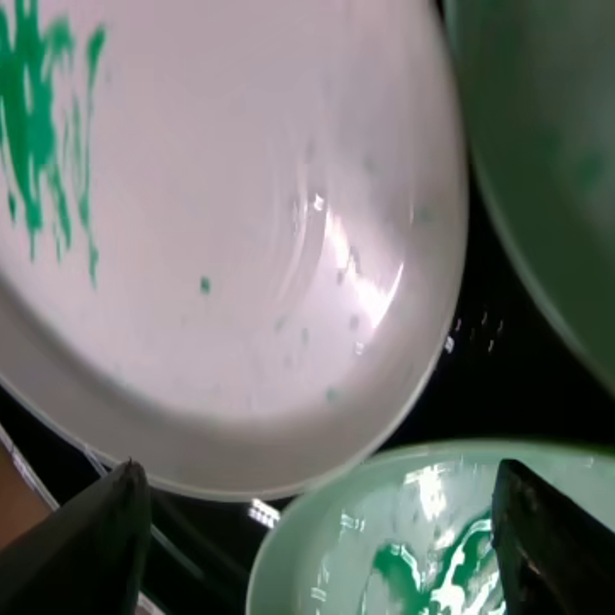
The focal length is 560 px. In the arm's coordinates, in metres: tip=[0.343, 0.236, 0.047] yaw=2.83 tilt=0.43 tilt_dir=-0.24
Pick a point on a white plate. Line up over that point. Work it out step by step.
White plate: pixel (187, 248)
Where the gripper would land: (381, 394)
Gap right in the picture ≈ -0.061 m
Gap up in the picture ≈ 0.021 m
Picture right, in the arm's axes = (cos(yaw), sin(yaw)) = (cos(2.83), sin(2.83)) = (-0.952, 0.307)
Picture up, in the arm's axes = (-sin(yaw), cos(yaw)) = (-0.307, -0.952)
Move = gap right · picture right + gap up · picture up = -0.061 · (-0.952, 0.307) + 0.021 · (-0.307, -0.952) = (0.052, -0.039) m
Goal = tip + move = (0.343, 0.236) + (0.052, -0.039) = (0.395, 0.197) m
Length of the move = √(0.052² + (-0.039)²) = 0.065 m
Lined up before the move (within 0.02 m)? 0.065 ≥ 0.02, so no
